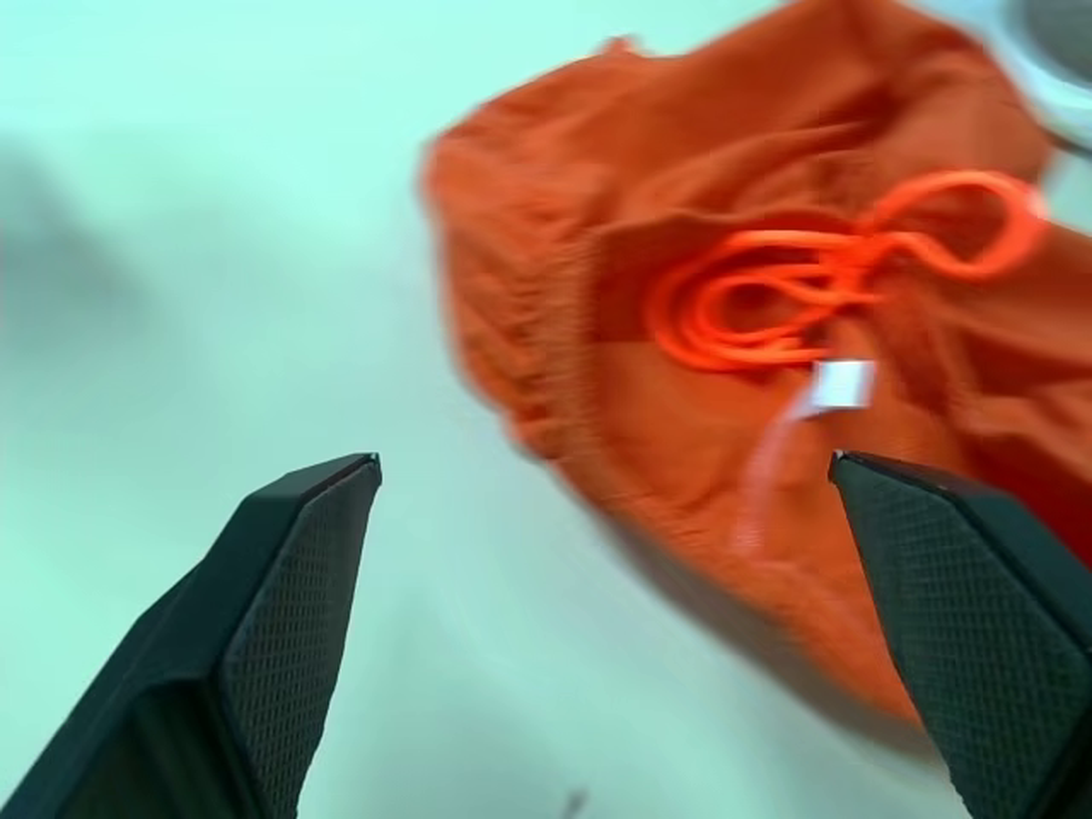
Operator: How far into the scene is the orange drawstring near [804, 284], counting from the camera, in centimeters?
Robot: The z-distance from the camera to the orange drawstring near [804, 284] is 19.6 cm.
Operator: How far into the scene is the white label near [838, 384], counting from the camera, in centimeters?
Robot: The z-distance from the camera to the white label near [838, 384] is 18.2 cm.
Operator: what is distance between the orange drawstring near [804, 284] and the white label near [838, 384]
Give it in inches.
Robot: The white label near [838, 384] lies at a distance from the orange drawstring near [804, 284] of about 1.3 in.
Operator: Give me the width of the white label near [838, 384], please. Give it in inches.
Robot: The width of the white label near [838, 384] is 0.7 in.
